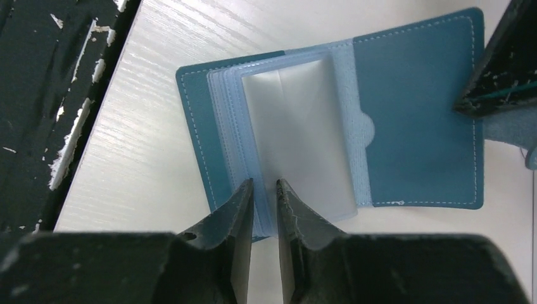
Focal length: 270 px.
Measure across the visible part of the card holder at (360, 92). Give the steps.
True size ~ 13.6 cm
Opposite edges: (198, 164), (453, 112)
Size in pixels = sqrt((453 - 198)**2 + (164 - 112)**2) = 260 px
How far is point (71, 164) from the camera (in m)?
0.132
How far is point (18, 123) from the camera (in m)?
0.123
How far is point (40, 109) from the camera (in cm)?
12.5
